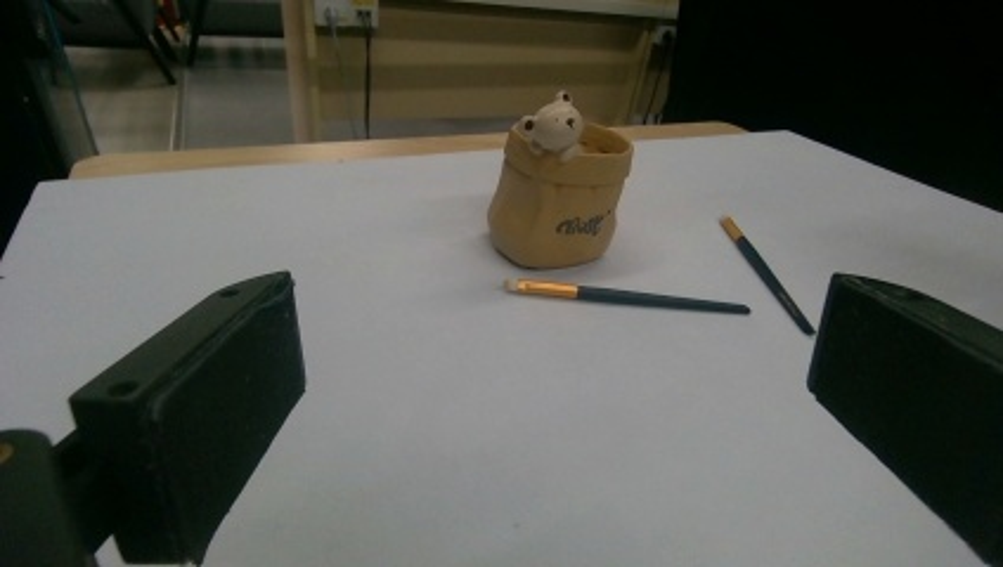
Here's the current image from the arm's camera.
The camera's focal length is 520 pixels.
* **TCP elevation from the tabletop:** 11.1 cm.
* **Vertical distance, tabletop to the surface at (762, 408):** 0.0 cm.
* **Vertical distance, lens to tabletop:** 17.4 cm.
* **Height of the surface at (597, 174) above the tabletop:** 6.6 cm.
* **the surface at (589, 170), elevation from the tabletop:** 6.9 cm.
